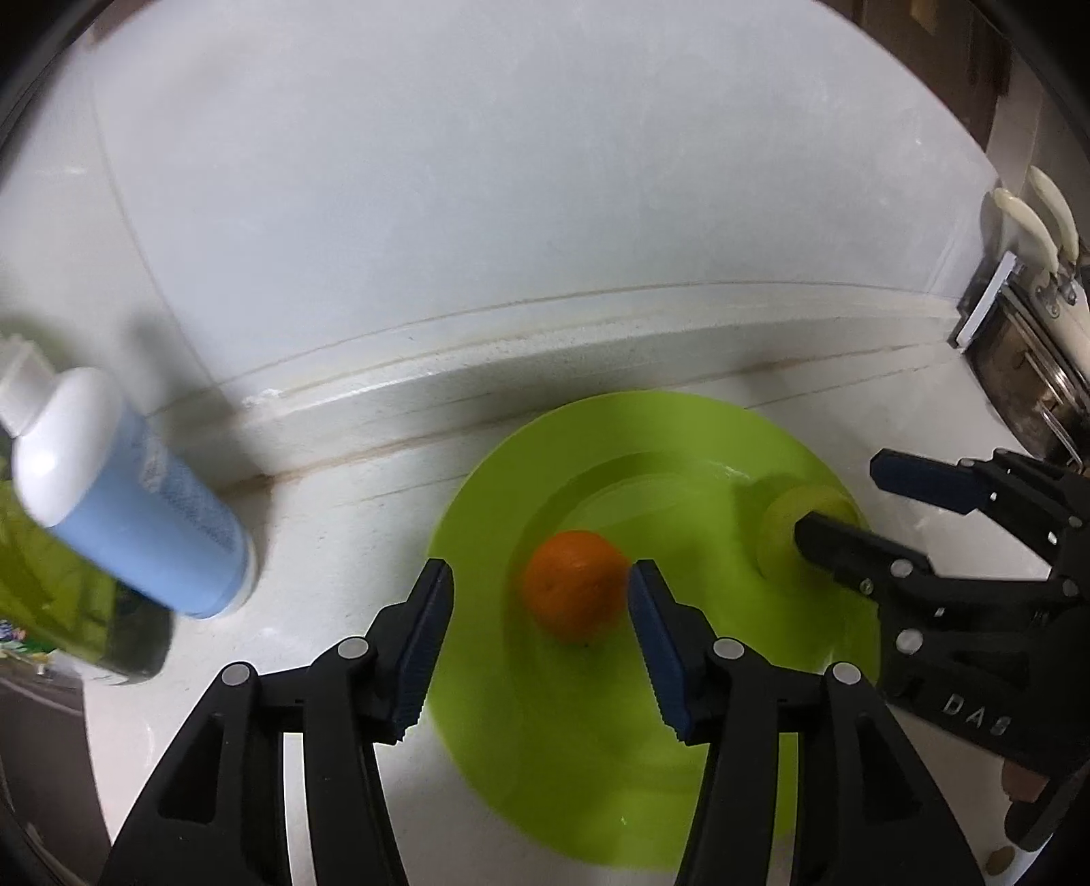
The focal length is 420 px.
**Question:** how wide would u say the orange is
I need it in centimeters. Round it. Don't use digits.
**Answer:** four centimetres

**Question:** Which one is less deep in the scene, the lime-green plate or the orange?
**Answer:** the orange

**Question:** Estimate, in the real 3D scene, the distance from the lime-green plate at (477, 491) to the white table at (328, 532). I need it in centimeters. Round it. Don't use digits.
**Answer:** eight centimetres

